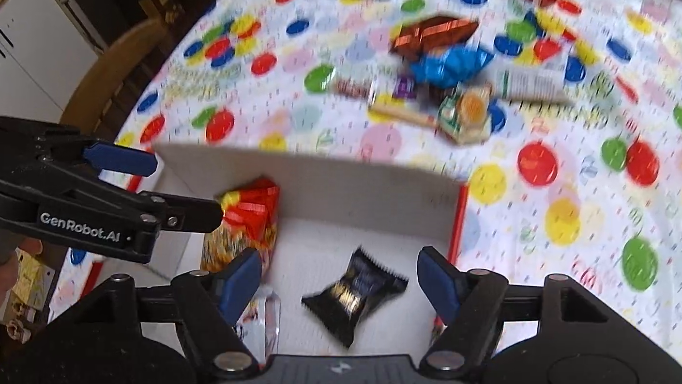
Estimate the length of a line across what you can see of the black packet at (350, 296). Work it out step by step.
Physical span: about 7.0 cm
Edge pixels: (322, 325), (382, 265)
Span in pixels = sqrt((382 - 322)^2 + (325 - 265)^2) = 85 px
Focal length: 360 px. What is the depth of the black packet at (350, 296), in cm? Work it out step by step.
Depth = focal length * physical span / span in pixels = 360 * 7.0 / 85 = 29.6 cm
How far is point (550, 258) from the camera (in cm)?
27.1
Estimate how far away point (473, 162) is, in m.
0.34
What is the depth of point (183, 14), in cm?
217.3
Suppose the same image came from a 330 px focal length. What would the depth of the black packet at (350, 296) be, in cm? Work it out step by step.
Depth = focal length * physical span / span in pixels = 330 * 7.0 / 85 = 27.2 cm
